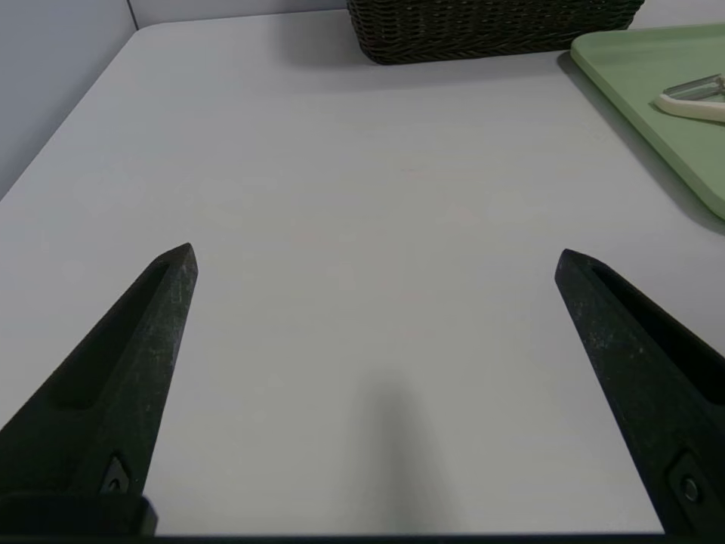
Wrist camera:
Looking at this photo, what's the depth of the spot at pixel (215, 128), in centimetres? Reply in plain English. From the viewpoint of this photo, the spot at pixel (215, 128) is 36.5 centimetres away.
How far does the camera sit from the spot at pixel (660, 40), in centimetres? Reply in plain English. The estimated depth of the spot at pixel (660, 40) from the camera is 43.0 centimetres.
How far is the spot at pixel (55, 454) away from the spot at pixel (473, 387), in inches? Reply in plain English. As the crow flies, the spot at pixel (55, 454) to the spot at pixel (473, 387) is 6.4 inches.
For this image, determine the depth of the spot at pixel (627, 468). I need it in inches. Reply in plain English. The camera is separated from the spot at pixel (627, 468) by 6.8 inches.
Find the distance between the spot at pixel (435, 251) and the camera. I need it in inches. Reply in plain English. The range from the camera to the spot at pixel (435, 251) is 10.1 inches.
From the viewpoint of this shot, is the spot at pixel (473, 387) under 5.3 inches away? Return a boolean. False
